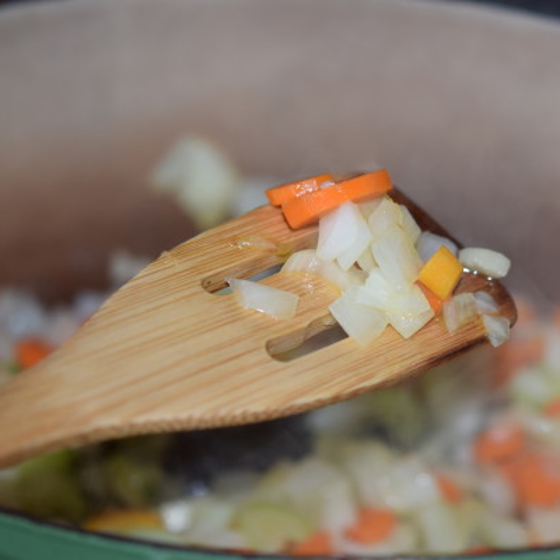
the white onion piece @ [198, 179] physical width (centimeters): 1.6
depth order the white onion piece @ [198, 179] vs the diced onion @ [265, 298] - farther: white onion piece
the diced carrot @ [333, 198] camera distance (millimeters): 244
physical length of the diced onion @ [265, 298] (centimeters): 1.3
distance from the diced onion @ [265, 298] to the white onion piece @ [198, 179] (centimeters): 10.6
